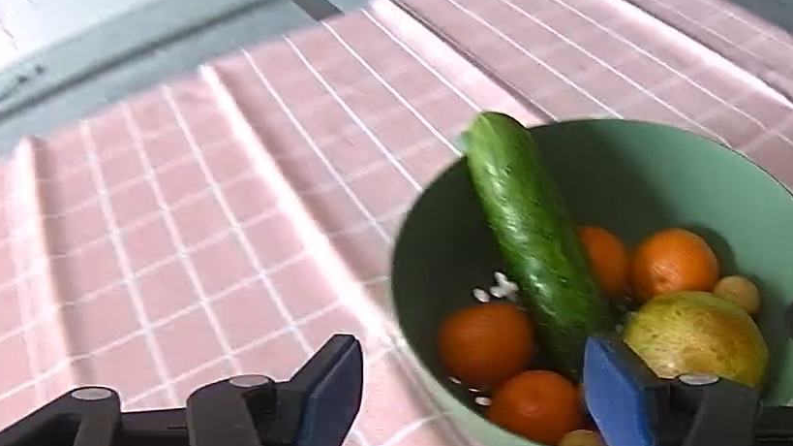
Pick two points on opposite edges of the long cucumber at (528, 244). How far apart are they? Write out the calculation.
Actual size ≈ 3.8 cm
Opposite edges: (501, 256), (576, 225)
Size in the image = √((576 - 501)² + (256 - 225)²) = 81 px
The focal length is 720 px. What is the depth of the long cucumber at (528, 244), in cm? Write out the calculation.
Depth = focal length · actual size / size in the image = 720 · 3.8 / 81 = 33.8 cm
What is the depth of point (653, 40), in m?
0.58
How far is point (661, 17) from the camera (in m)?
0.62
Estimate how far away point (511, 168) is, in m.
0.33
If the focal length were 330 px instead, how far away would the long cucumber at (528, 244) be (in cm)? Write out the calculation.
Depth = focal length · actual size / size in the image = 330 · 3.8 / 81 = 15.5 cm
